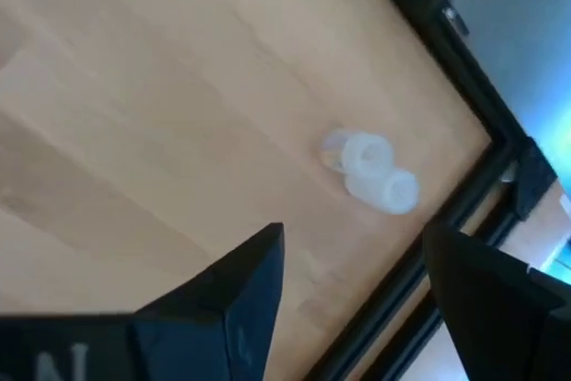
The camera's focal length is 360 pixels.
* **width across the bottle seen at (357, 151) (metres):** 0.029
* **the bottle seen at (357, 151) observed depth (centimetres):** 24.0
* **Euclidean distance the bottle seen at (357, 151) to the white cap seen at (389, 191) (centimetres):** 3.6
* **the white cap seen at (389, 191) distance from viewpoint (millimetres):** 246
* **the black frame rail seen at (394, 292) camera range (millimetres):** 319
